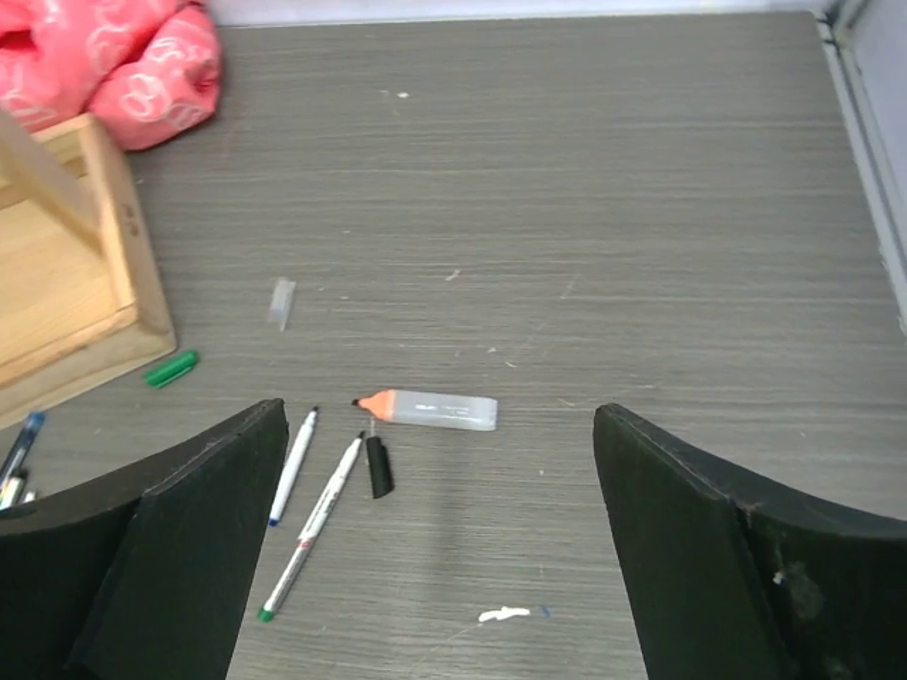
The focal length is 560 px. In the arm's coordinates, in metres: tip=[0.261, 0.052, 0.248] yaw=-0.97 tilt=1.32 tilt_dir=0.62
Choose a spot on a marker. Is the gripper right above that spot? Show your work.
Marker: pixel (309, 531)
Spot straight below the gripper: (476, 532)
Error right in the picture: about -0.110 m
Error up in the picture: about 0.000 m
Picture right, in the arm's axes = (cos(yaw), sin(yaw)) = (cos(-0.97), sin(-0.97)) = (0.565, -0.825)
Picture up, in the arm's axes = (-sin(yaw), cos(yaw)) = (0.825, 0.565)
Move = error right * picture right + error up * picture up = -0.110 * (0.565, -0.825) + 0.000 * (0.825, 0.565) = (-0.062, 0.091) m
Target = tip + move = (0.261, 0.052) + (-0.062, 0.091) = (0.199, 0.143) m
Distance to move = sqrt((-0.062)^2 + 0.091^2) = 0.110 m
Lined up (within 0.02 m)? 0.110 >= 0.02, so no
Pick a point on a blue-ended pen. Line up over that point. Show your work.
Blue-ended pen: pixel (23, 442)
Spot straight below the gripper: (476, 532)
Error right in the picture: about -0.338 m
Error up in the picture: about 0.066 m
Picture right, in the arm's axes = (cos(yaw), sin(yaw)) = (cos(-0.97), sin(-0.97)) = (0.565, -0.825)
Picture up, in the arm's axes = (-sin(yaw), cos(yaw)) = (0.825, 0.565)
Move = error right * picture right + error up * picture up = -0.338 * (0.565, -0.825) + 0.066 * (0.825, 0.565) = (-0.137, 0.316) m
Target = tip + move = (0.261, 0.052) + (-0.137, 0.316) = (0.124, 0.368) m
Distance to move = sqrt((-0.137)^2 + 0.316^2) = 0.344 m
Lined up before the move (within 0.02 m)? 0.344 >= 0.02, so no
